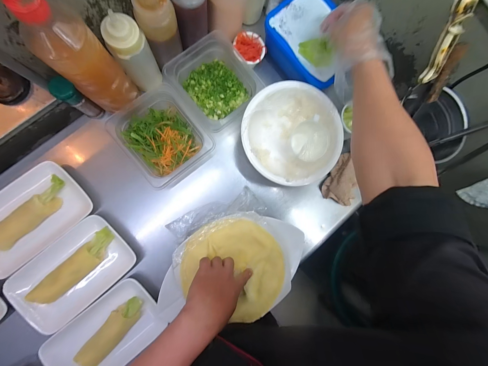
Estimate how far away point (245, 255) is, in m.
0.424
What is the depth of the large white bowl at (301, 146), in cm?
48.4
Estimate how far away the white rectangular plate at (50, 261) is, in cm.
42.1
